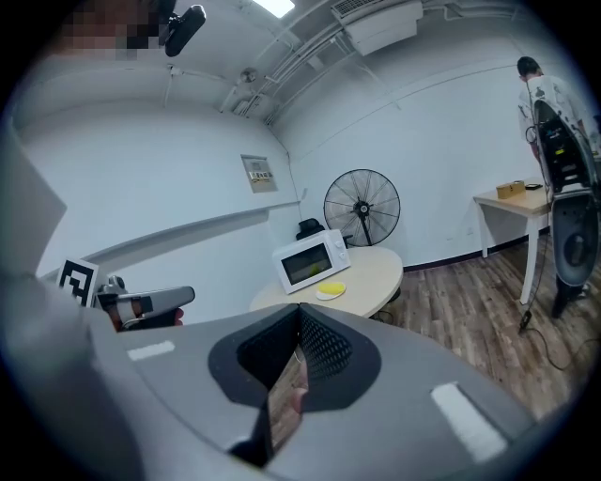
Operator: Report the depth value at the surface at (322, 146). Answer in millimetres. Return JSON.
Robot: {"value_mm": 1867}
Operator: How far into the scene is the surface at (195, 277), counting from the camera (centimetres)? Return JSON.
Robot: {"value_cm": 111}
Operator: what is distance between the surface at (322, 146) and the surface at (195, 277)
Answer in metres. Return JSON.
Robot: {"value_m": 2.26}
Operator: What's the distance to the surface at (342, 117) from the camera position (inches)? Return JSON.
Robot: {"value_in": 62}
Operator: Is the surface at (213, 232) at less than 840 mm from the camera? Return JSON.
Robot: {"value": false}
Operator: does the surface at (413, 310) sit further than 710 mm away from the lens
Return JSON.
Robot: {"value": true}
